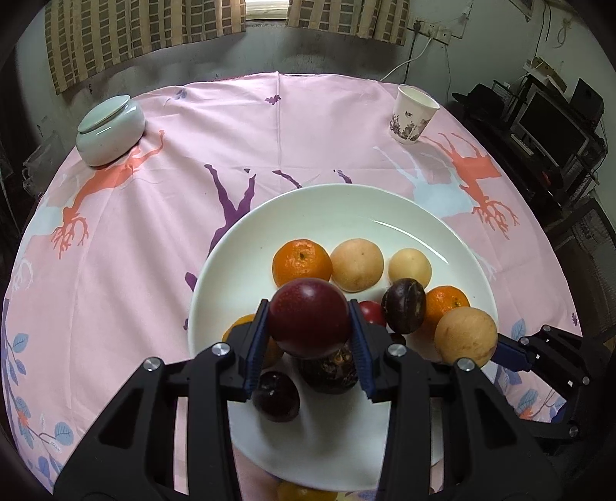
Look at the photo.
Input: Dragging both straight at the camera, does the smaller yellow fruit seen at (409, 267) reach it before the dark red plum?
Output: no
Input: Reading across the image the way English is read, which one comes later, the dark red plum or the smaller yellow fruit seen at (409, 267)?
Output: the smaller yellow fruit
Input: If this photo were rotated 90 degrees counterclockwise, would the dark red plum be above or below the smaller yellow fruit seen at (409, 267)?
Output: below
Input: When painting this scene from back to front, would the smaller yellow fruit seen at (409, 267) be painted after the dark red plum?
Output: no
